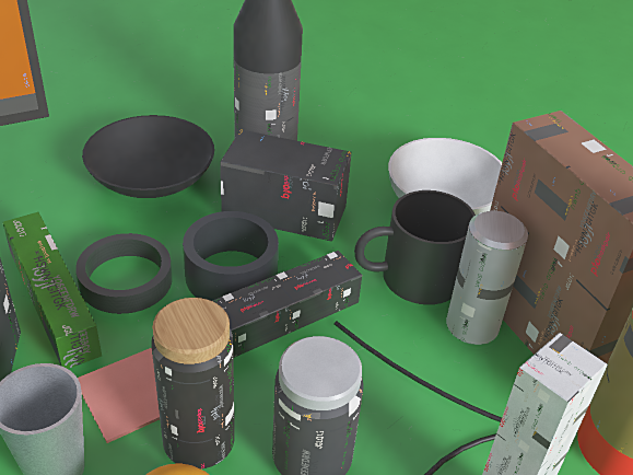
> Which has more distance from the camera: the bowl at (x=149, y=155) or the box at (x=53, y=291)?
bowl
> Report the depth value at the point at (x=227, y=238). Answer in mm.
860
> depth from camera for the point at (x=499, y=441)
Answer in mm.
559
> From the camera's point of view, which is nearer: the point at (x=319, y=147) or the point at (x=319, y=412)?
point at (x=319, y=412)
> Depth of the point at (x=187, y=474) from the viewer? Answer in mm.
586
